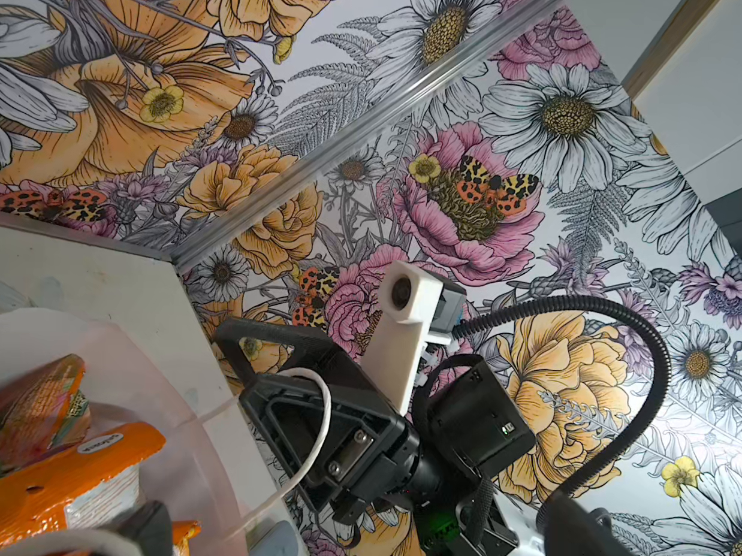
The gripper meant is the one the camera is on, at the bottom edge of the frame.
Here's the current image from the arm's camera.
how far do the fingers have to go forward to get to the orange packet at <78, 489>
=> ~63 mm
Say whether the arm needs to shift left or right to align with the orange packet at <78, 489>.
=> Left
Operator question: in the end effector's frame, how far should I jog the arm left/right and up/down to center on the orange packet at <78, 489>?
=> 123 mm left, 64 mm down
